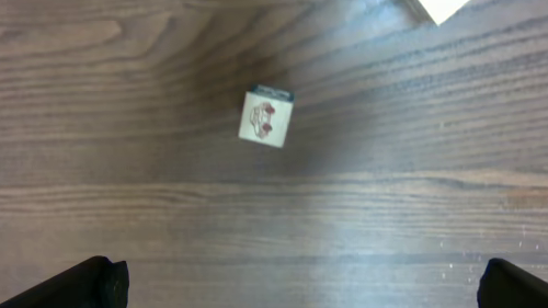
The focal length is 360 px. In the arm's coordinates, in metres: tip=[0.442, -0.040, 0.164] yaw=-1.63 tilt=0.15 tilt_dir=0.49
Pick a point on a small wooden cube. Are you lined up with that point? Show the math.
Small wooden cube: pixel (267, 110)
Going straight down, the gripper lands at: (306, 123)
Error right in the image ~ -0.023 m
Error up in the image ~ 0.017 m
Image right, in the arm's axes = (cos(yaw), sin(yaw)) = (cos(-1.63), sin(-1.63)) = (-0.059, -0.998)
Image up, in the arm's axes = (-sin(yaw), cos(yaw)) = (0.998, -0.059)
Move = error right * image right + error up * image up = -0.023 * (-0.059, -0.998) + 0.017 * (0.998, -0.059) = (0.018, 0.022) m
Target = tip + move = (0.442, -0.040) + (0.018, 0.022) = (0.460, -0.018) m
Distance to move = sqrt(0.018**2 + 0.022**2) = 0.028 m
Lined up (within 0.02 m)? 0.028 >= 0.02, so no
